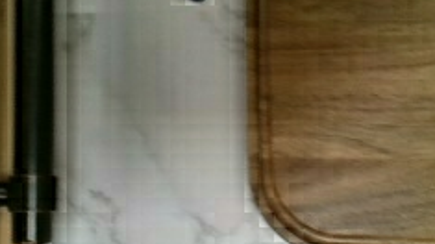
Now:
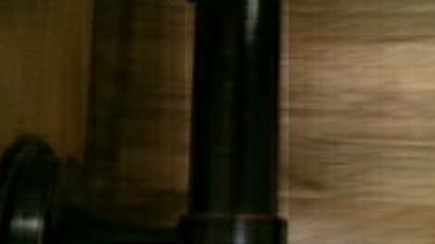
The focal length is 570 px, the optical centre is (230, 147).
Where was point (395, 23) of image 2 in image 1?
[430, 56]
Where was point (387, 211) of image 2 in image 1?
[430, 164]
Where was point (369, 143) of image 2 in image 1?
[418, 127]
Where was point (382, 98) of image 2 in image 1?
[424, 101]
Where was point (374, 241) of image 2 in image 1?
[424, 181]
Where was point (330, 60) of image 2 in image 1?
[393, 81]
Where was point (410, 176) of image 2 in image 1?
out of view
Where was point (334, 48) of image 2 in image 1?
[395, 74]
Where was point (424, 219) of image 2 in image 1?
out of view
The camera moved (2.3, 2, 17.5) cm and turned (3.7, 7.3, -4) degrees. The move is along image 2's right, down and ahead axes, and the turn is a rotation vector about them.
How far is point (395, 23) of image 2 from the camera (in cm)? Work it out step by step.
Match in image 1: (430, 56)
Lens distortion: small
Without the rotation = (430, 56) rotated by (-3.7, -7.3, 4) degrees = (355, 107)
Disparity in y = 107 − 23 = 84 px
Pixels from centre = 107 − 147 = -40 px
Depth = (focal length × move down − pixels from centre × move ahead) / disparity = (570 × 2 − (-40) × 17.5) / 84 = (1140 − (-700)) / 84 = 1840 / 84 = 21.9 cm
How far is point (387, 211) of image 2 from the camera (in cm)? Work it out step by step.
Match in image 1: (430, 164)
Lens distortion: small
Without the rotation = (430, 164) rotated by (-3.7, -7.3, 4) degrees = (349, 211)
Disparity in x = 349 − 387 = -38 px
Pixels from centre = 349 − 230 = 119 px
Depth = (focal length × move right − pixels from centre × move ahead) / disparity = (570 × 2.3 − 119 × 17.5) / (-38) = (1311 − 2082.5) / (-38) = -771.5 / (-38) = 20.3 cm
